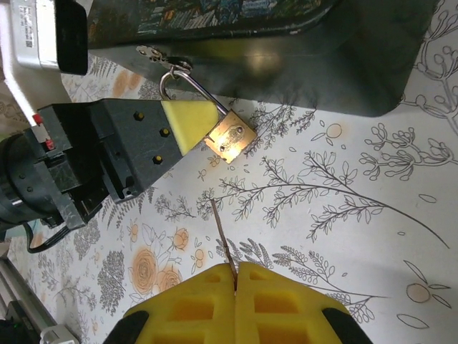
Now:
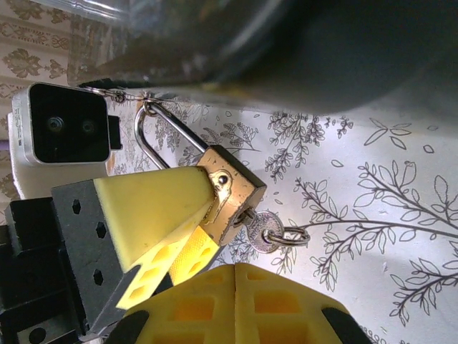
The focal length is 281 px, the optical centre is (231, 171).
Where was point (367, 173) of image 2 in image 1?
[309, 157]
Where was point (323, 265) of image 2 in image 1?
[271, 212]
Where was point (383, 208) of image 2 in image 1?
[315, 177]
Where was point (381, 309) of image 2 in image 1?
[302, 235]
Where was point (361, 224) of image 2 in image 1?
[300, 186]
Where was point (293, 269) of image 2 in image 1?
[248, 216]
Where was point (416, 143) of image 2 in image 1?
[338, 142]
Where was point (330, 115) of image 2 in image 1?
[294, 119]
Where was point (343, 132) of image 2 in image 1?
[300, 131]
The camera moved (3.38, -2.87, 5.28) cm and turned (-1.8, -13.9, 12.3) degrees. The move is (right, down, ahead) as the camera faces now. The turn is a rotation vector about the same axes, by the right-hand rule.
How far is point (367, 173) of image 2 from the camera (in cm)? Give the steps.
Same point in image 1: (309, 157)
Lens distortion: small
With the camera's turn undone = (309, 157) rotated by (1.8, 13.9, -12.3) degrees = (383, 120)
Disparity in y = 120 − 173 = -53 px
Pixels from centre = 120 − 171 = -51 px
Depth = (focal length × move down − pixels from centre × move ahead) / disparity = (281 × (-2.87) − (-51) × 5.28) / (-53) = (-806.47 − (-269.28)) / (-53) = -537.19 / (-53) = 10.1 cm
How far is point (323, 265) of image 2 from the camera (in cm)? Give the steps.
Same point in image 1: (271, 212)
Lens distortion: small
With the camera's turn undone = (271, 212) rotated by (1.8, 13.9, -12.3) degrees = (351, 188)
Disparity in y = 188 − 265 = -77 px
Pixels from centre = 188 − 171 = 17 px
Depth = (focal length × move down − pixels from centre × move ahead) / disparity = (281 × (-2.87) − 17 × 5.28) / (-77) = (-806.47 − 89.76) / (-77) = -896.23 / (-77) = 11.6 cm
